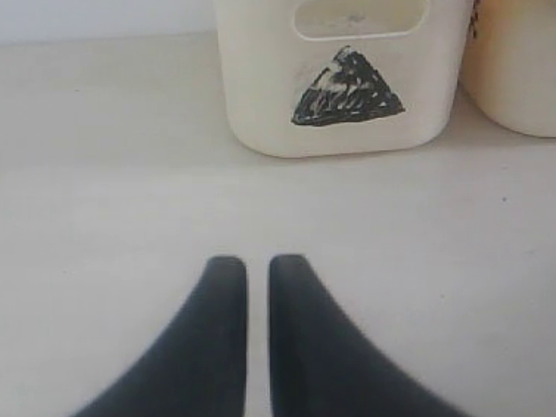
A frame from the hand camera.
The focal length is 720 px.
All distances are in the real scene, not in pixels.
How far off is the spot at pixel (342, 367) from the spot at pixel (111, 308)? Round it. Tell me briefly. Around 31 cm.
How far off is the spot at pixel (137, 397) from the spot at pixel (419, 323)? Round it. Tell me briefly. Around 30 cm.
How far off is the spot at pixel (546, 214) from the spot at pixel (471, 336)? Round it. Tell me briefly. Around 12 cm.
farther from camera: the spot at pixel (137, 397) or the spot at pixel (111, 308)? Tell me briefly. The spot at pixel (111, 308) is farther.
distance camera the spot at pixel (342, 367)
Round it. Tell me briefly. 8 cm.
